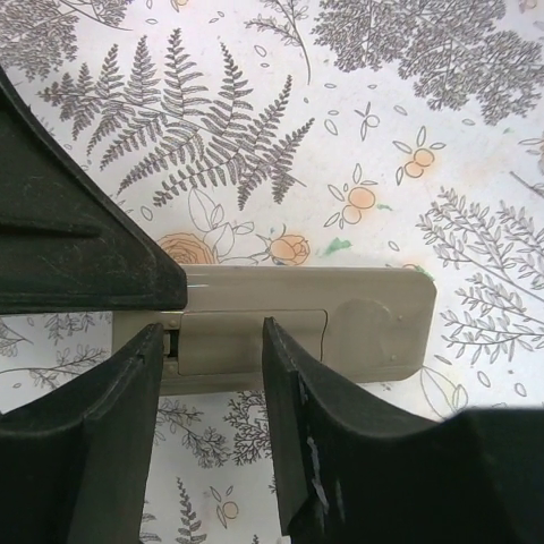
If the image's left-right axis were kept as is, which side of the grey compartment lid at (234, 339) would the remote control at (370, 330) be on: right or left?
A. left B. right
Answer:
B
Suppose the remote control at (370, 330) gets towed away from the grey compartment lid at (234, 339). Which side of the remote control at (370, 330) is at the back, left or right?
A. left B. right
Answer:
A
